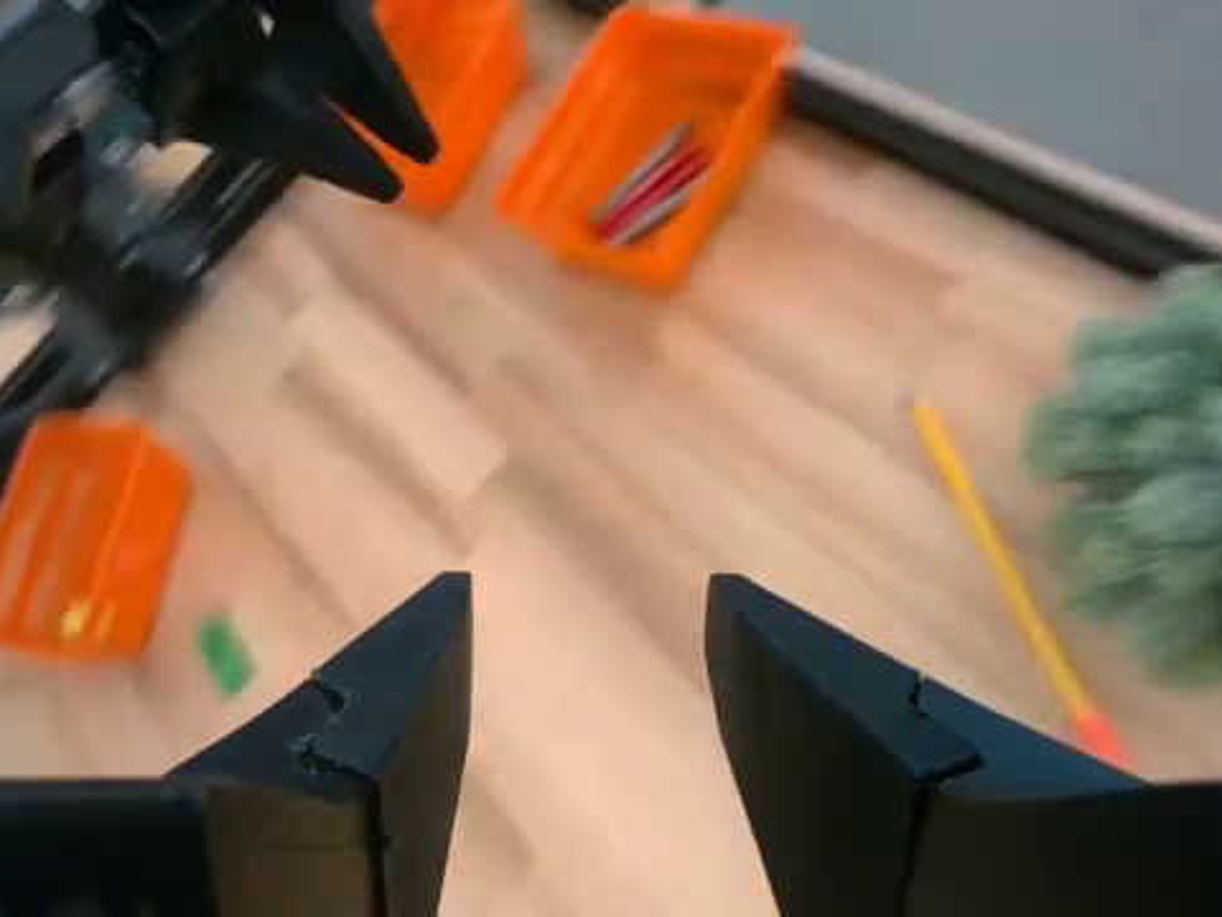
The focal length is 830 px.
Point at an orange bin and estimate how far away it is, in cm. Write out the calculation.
Location: (653, 133)
Edges: (569, 80), (743, 187)
Size in the image = √((743 − 569)² + (187 − 80)²) = 204 px
Actual size ≈ 12.0 cm
Distance = focal length × actual size ÷ size in the image = 830 × 12.0 ÷ 204 = 48.8 cm
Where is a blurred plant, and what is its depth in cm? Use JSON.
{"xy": [1205, 459], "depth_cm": 23.7}
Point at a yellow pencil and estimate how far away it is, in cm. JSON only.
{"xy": [1009, 584], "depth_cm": 35.1}
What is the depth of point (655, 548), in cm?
42.1
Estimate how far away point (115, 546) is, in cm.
50.0
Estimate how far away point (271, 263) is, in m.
0.61
